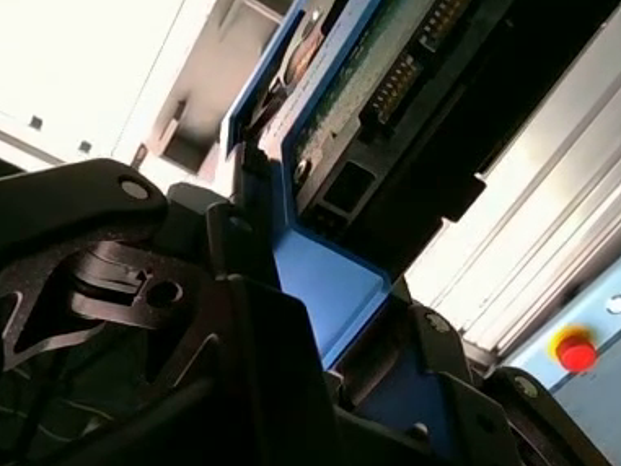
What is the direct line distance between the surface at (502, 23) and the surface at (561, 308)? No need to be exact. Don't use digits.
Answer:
nineteen inches
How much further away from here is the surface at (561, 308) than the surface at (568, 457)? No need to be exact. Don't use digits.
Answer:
seventeen inches
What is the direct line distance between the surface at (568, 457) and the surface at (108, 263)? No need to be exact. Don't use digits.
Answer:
three inches
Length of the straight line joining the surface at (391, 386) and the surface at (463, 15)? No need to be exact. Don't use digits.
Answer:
three inches
